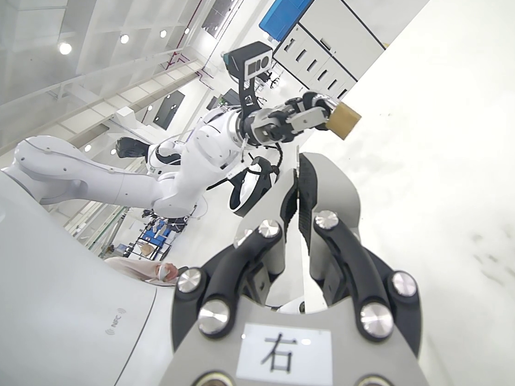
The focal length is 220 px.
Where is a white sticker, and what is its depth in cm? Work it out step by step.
Position in the image: (273, 353)
Edge pixels: (240, 351), (332, 359)
Size in the image = sqrt((332 - 240)^2 + (359 - 351)^2) = 92 px
Real size ≈ 2.2 cm
Depth = focal length * real size / size in the image = 220 * 2.2 / 92 = 5.3 cm
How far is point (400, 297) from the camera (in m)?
0.06
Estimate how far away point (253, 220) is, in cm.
9.3
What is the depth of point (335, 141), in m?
0.49
